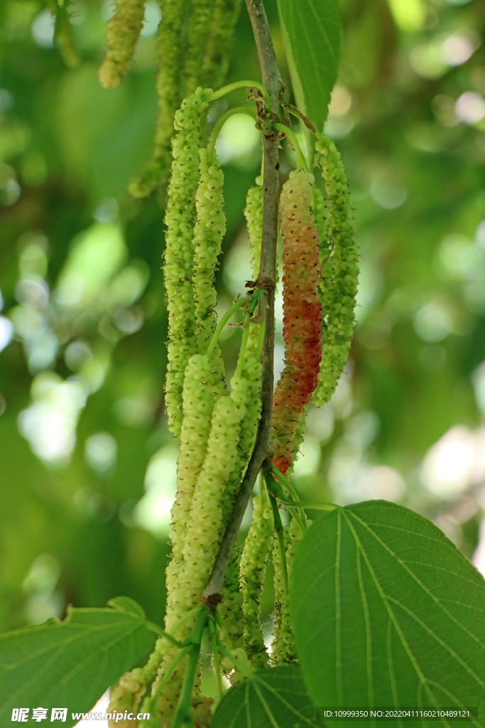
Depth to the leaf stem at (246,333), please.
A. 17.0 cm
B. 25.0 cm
B
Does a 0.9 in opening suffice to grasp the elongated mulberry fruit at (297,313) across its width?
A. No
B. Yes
B
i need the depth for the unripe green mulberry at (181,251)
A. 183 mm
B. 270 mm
B
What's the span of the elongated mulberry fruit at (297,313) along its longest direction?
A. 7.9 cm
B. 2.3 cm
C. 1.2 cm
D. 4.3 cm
A
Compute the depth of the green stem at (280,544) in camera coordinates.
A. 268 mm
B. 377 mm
A
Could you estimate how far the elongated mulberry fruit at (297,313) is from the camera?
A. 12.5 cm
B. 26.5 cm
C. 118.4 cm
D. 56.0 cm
B
